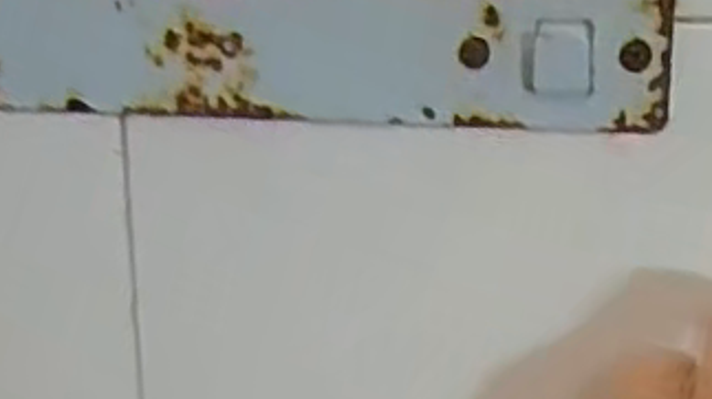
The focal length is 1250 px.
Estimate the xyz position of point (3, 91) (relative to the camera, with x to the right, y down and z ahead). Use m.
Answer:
(-0.124, -0.038, 0.444)

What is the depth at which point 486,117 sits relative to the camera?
0.397m

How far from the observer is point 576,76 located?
0.384 meters

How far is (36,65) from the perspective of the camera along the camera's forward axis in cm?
43.6

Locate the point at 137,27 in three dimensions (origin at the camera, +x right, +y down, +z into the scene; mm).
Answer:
(-73, -57, 420)

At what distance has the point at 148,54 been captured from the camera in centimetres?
42.2

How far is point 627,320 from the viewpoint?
1.333 feet

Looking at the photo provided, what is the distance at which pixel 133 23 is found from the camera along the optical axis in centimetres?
42.0

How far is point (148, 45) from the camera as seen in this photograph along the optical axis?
42.1 cm

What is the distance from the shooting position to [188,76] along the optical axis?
16.58 inches

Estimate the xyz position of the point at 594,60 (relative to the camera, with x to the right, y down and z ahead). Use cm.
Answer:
(7.3, -4.2, 38.2)

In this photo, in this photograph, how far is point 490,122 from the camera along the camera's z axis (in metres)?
0.398
